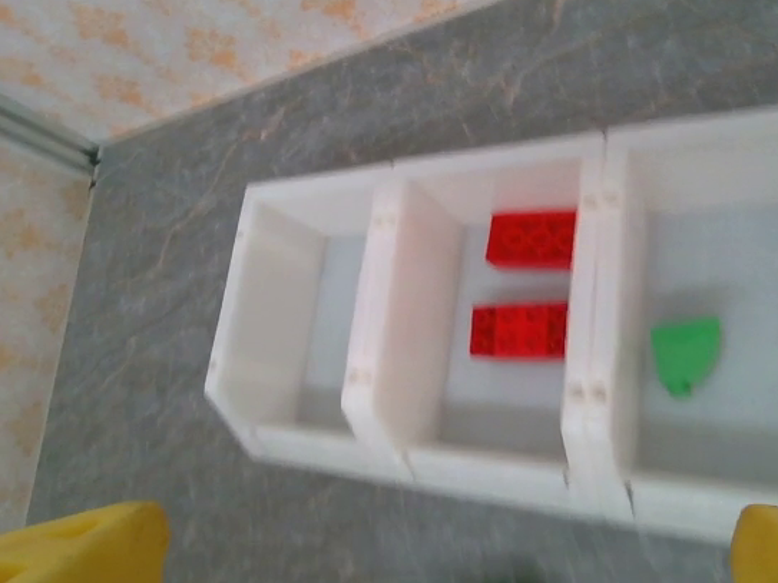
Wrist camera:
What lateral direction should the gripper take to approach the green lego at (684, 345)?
right
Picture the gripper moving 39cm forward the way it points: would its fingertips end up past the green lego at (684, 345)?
yes
